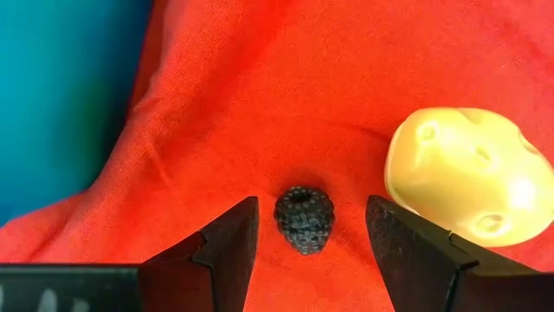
| depth of the small dark bumpy berry | 11.2cm |
| wrist frame vert delta from the gripper's centerline to the small dark bumpy berry | 0.5cm down |
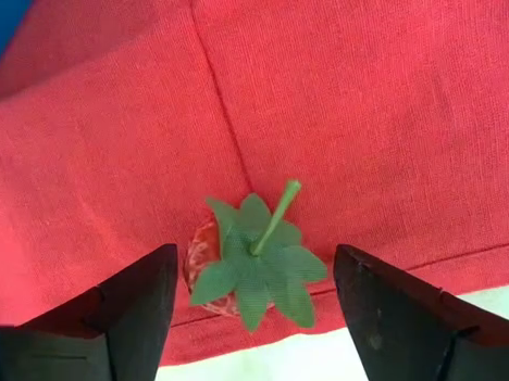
| depth of the leafy-topped strawberry | 9.4cm |
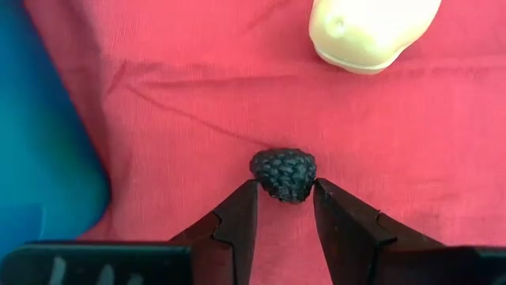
| depth of the small dark berry at [284, 174] | 10.2cm |
